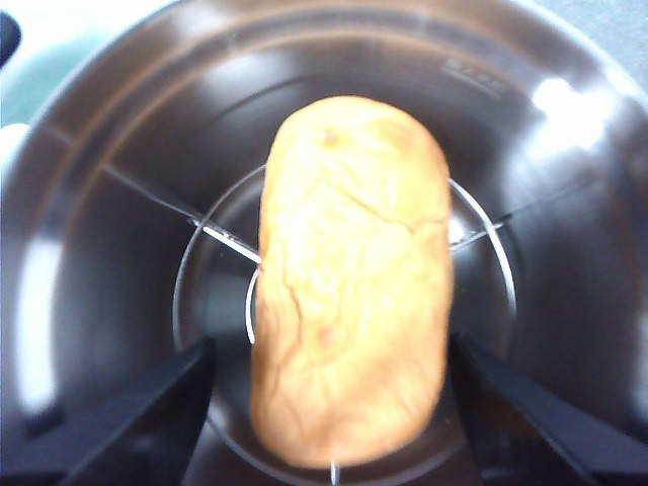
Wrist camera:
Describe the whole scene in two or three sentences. The camera looks down into a shiny, round, dark metal vessel with thin wire rings and spokes inside. A long, rounded, golden-tan item with a wrinkled surface sits in the middle. Dark gripper fingers show at the bottom left and right.
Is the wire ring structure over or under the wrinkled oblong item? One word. Under
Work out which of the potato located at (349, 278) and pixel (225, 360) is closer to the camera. The potato located at (349, 278), I think.
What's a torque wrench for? It tightens a bolt or nut to a specific torque so it's neither too loose nor too tight.
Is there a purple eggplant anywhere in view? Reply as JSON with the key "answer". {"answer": "no"}
